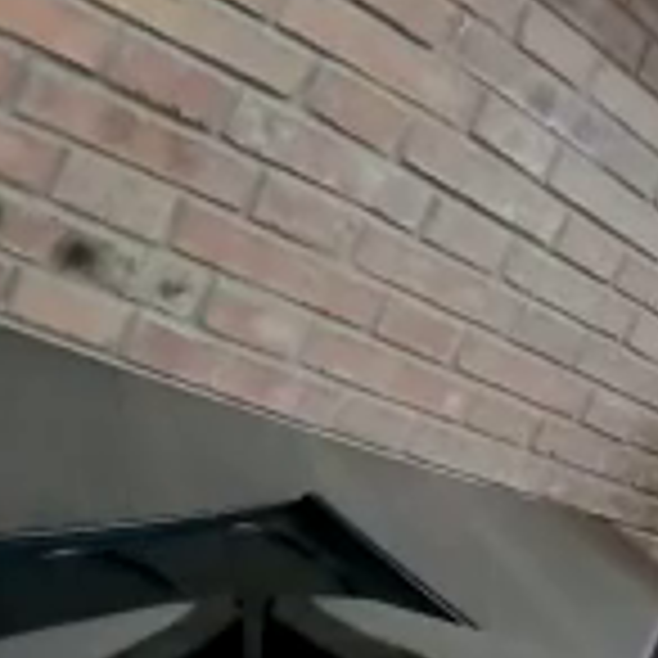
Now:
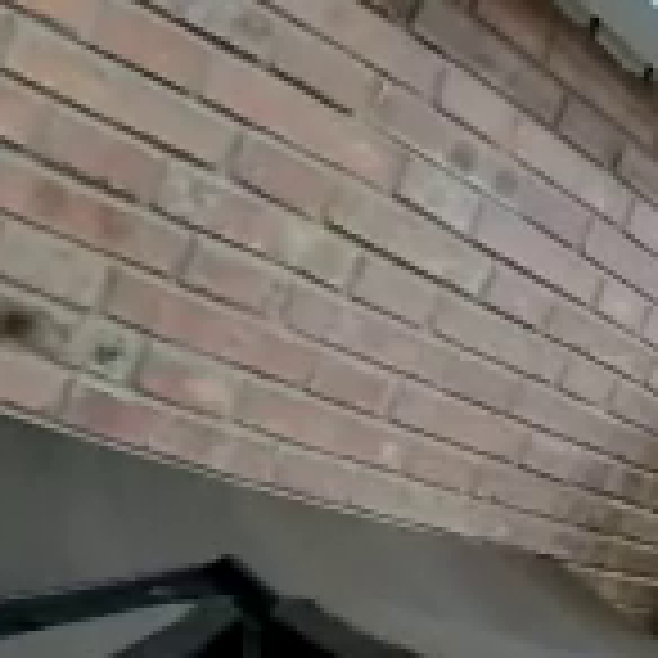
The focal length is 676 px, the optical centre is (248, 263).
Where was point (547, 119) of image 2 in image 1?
[628, 64]
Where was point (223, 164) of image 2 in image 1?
[297, 94]
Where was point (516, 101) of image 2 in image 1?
[597, 43]
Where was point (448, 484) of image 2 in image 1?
[509, 438]
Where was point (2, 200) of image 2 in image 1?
[69, 126]
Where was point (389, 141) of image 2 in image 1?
[468, 78]
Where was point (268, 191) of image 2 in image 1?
[342, 125]
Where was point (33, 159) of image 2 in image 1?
[103, 84]
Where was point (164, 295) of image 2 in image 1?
[232, 229]
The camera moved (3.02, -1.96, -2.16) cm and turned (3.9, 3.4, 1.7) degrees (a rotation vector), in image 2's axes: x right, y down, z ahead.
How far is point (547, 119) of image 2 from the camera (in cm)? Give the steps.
In image 1: (628, 64)
Lens distortion: too large to triangulate
Depth by eye ≈ 78.2 cm
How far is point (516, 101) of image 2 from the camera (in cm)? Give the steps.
In image 1: (597, 43)
Lens distortion: too large to triangulate
Depth by eye ≈ 76.1 cm
